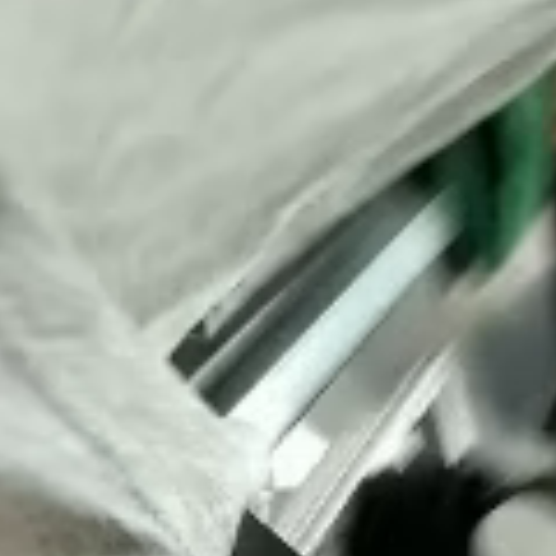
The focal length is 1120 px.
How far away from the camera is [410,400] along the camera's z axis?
0.843 m

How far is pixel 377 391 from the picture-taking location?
836 millimetres

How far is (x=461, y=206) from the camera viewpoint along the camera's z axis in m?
0.980

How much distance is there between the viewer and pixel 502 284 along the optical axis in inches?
43.35

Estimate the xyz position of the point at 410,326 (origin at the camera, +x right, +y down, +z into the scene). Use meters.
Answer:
(0.106, 0.040, 0.906)

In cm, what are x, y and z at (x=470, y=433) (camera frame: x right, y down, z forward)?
(16.9, 13.7, 98.5)

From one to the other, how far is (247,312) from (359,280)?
0.146m

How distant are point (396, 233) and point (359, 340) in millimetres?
114

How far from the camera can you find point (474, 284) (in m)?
1.033

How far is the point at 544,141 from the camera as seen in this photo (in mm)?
1035

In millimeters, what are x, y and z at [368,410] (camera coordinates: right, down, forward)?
(66, 97, 819)

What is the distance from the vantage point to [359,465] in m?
0.760

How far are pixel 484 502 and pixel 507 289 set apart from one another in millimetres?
456

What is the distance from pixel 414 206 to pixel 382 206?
55 millimetres

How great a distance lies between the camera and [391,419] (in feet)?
2.675

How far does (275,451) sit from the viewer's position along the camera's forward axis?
2.311 feet
